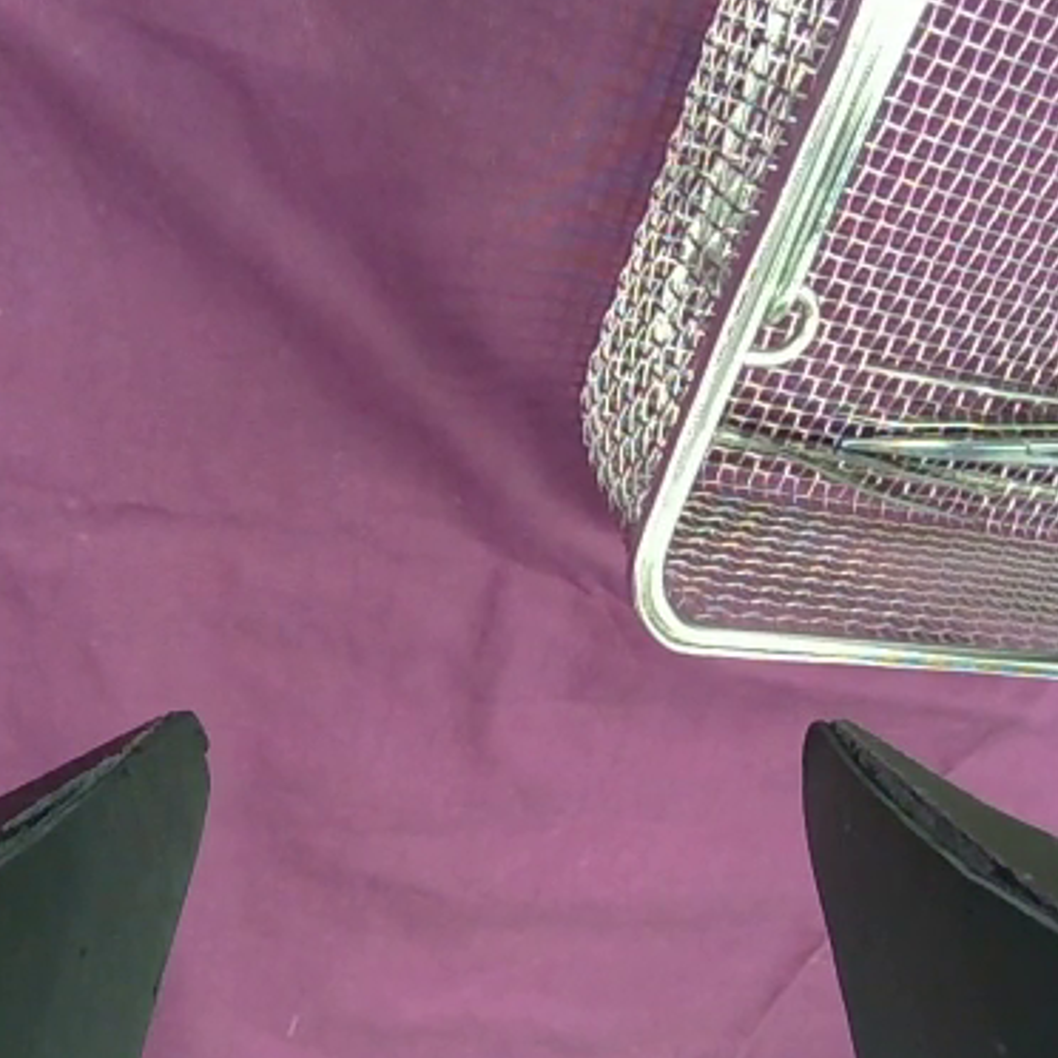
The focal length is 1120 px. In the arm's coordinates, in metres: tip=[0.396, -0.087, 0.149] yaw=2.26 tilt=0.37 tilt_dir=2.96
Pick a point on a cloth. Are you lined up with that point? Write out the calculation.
Cloth: pixel (126, 297)
Spot straight below the gripper: (367, 344)
Offset right in the image ≈ -0.048 m
Offset up in the image ≈ 0.017 m
Image right, in the arm's axes = (cos(yaw), sin(yaw)) = (cos(2.26), sin(2.26)) = (-0.636, 0.772)
Image up, in the arm's axes = (-sin(yaw), cos(yaw)) = (-0.772, -0.636)
Move = offset right × image right + offset up × image up = -0.048 × (-0.636, 0.772) + 0.017 × (-0.772, -0.636) = (0.017, -0.048) m
Goal = tip + move = (0.396, -0.087) + (0.017, -0.048) = (0.413, -0.135) m
Distance to move = √(0.017² + (-0.048)²) = 0.051 m
Lined up (within 0.02 m)? 0.051 ≥ 0.02, so no
